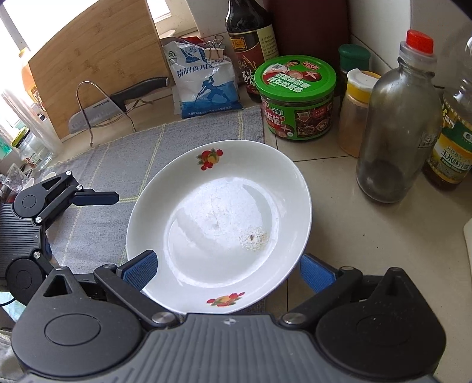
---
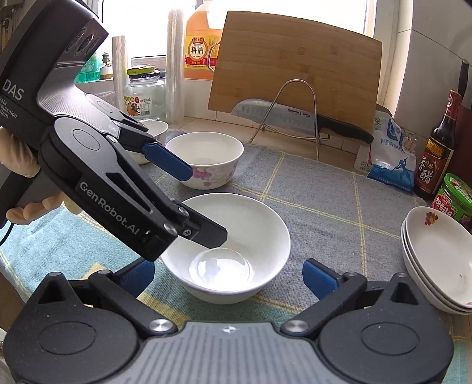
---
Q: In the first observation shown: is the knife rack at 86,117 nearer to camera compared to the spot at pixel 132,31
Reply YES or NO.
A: NO
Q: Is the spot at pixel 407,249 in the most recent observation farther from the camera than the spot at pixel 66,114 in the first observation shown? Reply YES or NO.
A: NO
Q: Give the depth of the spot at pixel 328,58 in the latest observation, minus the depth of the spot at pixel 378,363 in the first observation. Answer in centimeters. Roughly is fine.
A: 37 cm
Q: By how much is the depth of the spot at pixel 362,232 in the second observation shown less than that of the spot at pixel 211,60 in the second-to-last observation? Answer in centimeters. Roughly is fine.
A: 6 cm
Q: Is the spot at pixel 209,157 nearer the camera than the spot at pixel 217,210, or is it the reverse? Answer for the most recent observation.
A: the spot at pixel 217,210
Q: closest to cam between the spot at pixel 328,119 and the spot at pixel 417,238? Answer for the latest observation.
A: the spot at pixel 417,238
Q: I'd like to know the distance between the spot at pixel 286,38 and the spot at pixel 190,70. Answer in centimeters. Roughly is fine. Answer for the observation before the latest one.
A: around 17 cm
